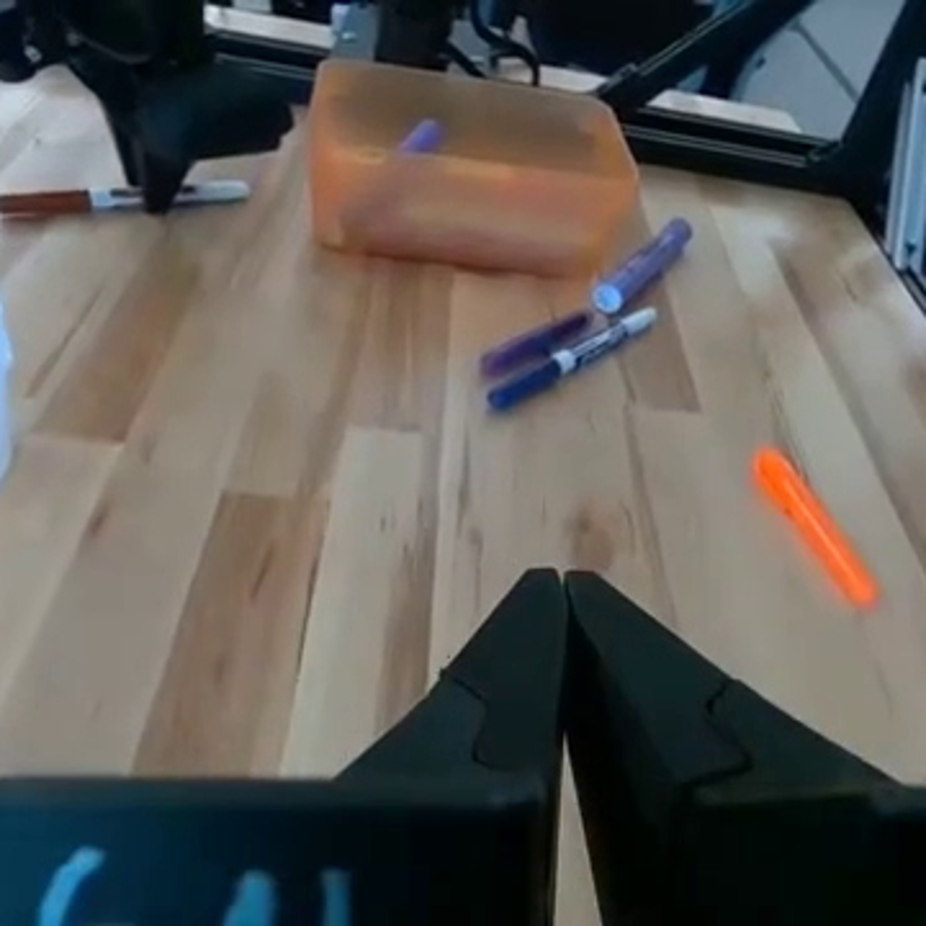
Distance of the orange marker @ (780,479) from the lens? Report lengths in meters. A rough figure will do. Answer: It's 0.39m away.
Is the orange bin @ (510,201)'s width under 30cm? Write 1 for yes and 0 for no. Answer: 1
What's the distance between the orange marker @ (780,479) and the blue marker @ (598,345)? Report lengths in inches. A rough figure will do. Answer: Straight line: 5in.
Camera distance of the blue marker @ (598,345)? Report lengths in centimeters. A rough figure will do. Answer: Somewhere near 45cm.
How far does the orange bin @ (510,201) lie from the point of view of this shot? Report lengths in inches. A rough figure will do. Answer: It's about 18in away.
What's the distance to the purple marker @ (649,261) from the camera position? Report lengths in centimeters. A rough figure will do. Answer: Close to 51cm.
